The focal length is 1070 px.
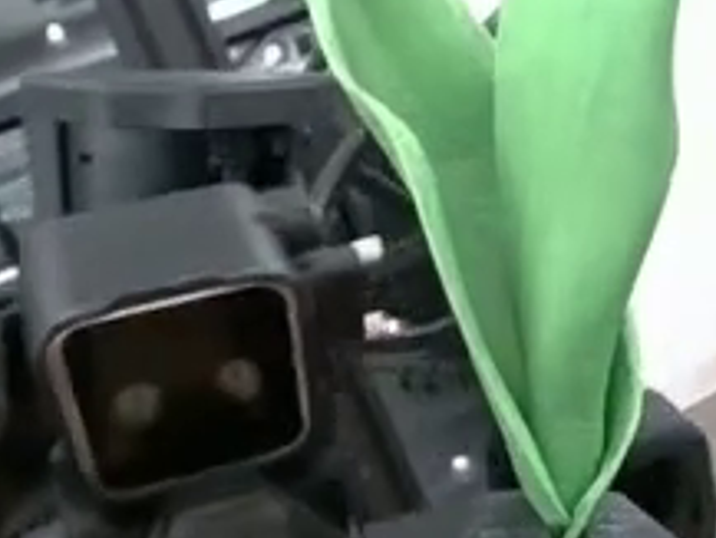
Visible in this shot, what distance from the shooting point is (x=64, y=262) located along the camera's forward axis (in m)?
0.198

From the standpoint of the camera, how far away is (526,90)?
107 mm

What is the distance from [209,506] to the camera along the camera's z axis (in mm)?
199

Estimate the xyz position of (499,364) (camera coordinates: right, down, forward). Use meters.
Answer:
(0.015, 0.010, 0.109)

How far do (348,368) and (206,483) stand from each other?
35 millimetres

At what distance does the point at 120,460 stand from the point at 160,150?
3.74 inches

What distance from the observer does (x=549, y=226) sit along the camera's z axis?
105 mm

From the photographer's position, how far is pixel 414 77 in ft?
0.373

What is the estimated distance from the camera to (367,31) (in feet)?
0.376

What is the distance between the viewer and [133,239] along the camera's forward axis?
7.98 inches

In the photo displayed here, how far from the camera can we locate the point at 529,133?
10.7 centimetres

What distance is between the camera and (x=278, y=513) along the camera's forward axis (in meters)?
0.202

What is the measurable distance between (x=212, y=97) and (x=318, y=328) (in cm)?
9.1

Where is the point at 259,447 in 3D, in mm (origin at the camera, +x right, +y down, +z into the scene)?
(-19, 34, 204)

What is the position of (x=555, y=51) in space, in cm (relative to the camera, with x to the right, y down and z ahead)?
(1.9, -2.1, 10.6)
